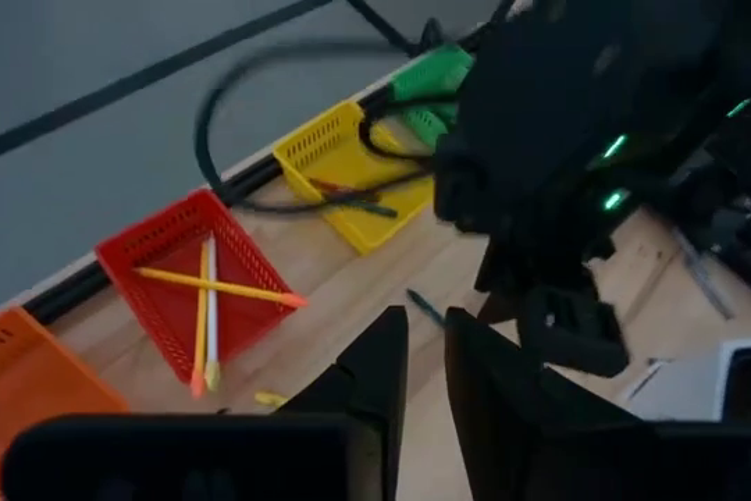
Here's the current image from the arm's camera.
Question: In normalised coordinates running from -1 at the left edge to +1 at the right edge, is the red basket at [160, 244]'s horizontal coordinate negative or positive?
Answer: Negative.

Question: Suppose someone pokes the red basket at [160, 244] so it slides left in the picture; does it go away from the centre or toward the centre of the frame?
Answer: Away from the centre.

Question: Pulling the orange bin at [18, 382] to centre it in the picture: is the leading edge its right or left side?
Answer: Right.

